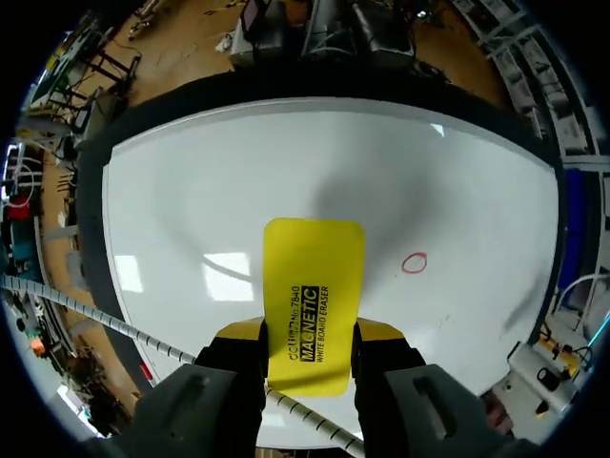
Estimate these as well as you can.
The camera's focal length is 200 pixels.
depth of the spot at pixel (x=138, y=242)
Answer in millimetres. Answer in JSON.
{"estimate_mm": 171}
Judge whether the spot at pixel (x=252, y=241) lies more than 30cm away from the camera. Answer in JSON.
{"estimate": false}
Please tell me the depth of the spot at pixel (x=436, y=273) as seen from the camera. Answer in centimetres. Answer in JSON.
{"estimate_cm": 18.6}
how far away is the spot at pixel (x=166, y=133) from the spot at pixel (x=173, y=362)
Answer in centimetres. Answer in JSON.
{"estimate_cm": 29.9}
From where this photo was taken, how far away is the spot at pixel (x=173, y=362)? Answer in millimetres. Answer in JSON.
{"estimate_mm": 194}
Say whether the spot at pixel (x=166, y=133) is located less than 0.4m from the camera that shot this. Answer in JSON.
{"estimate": true}
